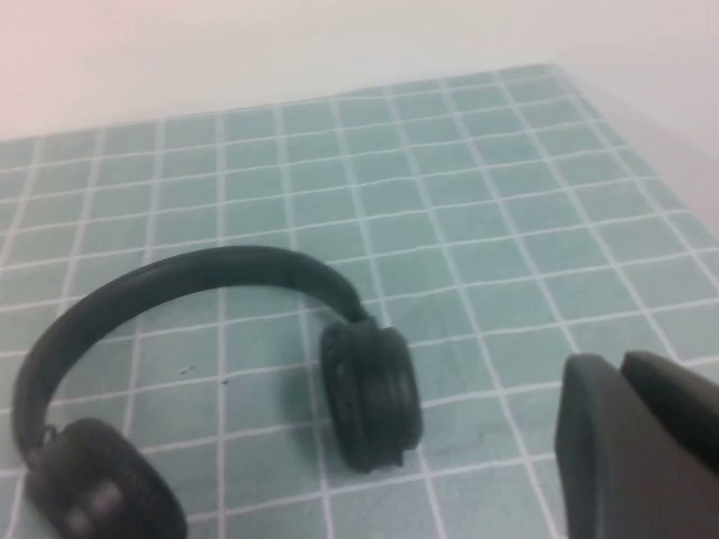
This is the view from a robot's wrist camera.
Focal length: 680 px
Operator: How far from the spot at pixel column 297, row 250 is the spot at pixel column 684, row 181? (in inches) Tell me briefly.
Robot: Roughly 18.5 inches in a straight line.
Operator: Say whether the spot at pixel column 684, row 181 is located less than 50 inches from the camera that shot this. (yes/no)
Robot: Yes.
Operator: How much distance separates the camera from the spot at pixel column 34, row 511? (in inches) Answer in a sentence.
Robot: It's about 12.6 inches away.
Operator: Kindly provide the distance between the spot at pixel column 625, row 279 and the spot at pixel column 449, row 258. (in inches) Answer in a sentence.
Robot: I get 4.1 inches.
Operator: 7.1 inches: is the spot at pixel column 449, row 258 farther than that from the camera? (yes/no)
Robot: Yes.
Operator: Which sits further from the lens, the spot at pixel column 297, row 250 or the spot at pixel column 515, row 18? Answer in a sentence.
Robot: The spot at pixel column 515, row 18 is more distant.
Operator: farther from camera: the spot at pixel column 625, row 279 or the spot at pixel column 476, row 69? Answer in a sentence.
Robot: It would be the spot at pixel column 476, row 69.
